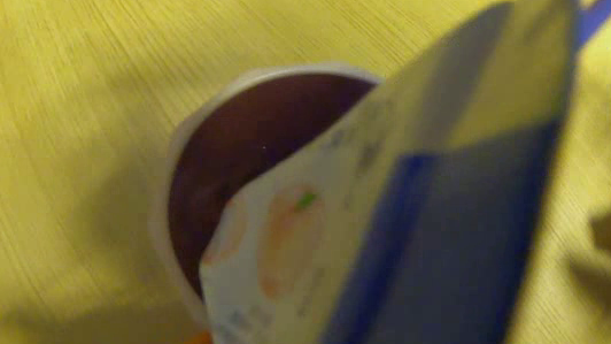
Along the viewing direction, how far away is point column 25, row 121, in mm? 174
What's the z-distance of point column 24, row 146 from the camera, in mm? 170
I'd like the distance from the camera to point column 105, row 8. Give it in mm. 203
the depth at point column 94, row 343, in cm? 14.7
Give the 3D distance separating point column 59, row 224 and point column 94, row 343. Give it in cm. 7.4
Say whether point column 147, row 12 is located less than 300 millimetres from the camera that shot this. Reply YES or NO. YES
